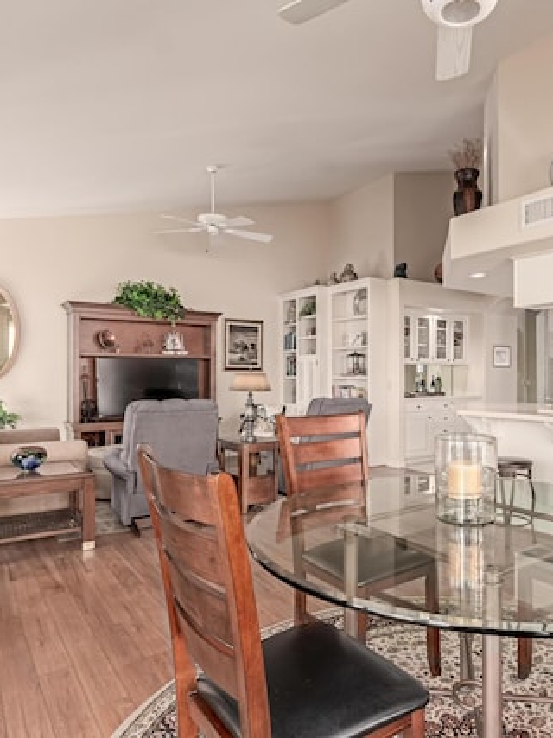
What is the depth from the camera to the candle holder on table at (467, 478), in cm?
177.6
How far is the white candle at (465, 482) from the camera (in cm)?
173.8
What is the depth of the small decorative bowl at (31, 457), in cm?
389.4
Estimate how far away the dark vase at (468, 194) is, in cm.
449.2
